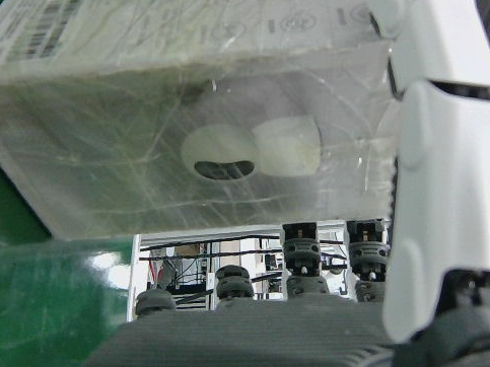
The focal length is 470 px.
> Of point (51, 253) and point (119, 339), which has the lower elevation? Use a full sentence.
Of point (51, 253) and point (119, 339), point (51, 253) is lower.
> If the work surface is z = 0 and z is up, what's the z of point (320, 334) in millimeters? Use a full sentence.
Measured up from the work surface, point (320, 334) is at 111 millimetres.
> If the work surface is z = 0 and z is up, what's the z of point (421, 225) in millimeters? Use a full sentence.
Point (421, 225) is 129 millimetres above the work surface.
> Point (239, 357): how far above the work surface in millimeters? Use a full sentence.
Relative to the work surface, the height of point (239, 357) is 93 millimetres.
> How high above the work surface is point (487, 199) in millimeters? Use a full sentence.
Relative to the work surface, the height of point (487, 199) is 141 millimetres.
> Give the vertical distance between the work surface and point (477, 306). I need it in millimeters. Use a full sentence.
Measured up from the work surface, point (477, 306) is at 137 millimetres.
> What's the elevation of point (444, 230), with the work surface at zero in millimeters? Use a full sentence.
Point (444, 230) is 132 millimetres above the work surface.
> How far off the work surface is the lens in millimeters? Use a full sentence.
The lens's height over the work surface is 106 millimetres.
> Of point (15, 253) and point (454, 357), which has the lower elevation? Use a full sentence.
The one that's lower is point (15, 253).
